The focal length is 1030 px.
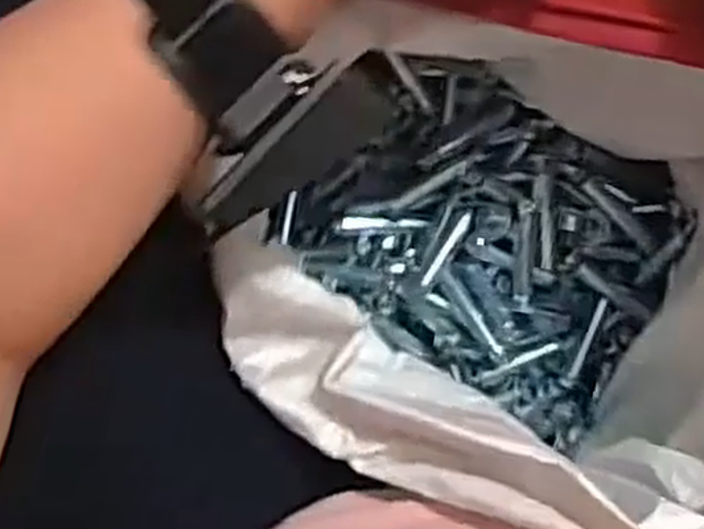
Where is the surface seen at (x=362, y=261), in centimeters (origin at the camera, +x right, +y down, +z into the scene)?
(0.6, -0.3, 59.8)

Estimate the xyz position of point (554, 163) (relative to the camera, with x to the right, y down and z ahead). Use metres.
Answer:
(0.111, -0.056, 0.561)

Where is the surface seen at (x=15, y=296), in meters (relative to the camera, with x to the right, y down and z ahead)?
(-0.101, 0.009, 0.320)

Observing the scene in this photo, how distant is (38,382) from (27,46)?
0.142m

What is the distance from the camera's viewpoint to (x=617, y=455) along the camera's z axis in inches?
20.54

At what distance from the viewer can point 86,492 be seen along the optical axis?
0.424m

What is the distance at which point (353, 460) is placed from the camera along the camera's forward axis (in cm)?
46.6

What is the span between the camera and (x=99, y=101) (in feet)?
1.038

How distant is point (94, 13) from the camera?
1.039ft

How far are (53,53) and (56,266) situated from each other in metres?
0.066

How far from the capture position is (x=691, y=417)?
0.488 m

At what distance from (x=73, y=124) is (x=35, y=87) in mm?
16

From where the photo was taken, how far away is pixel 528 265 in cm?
56.1

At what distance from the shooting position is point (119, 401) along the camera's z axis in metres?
0.430

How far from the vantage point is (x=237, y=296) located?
442 millimetres
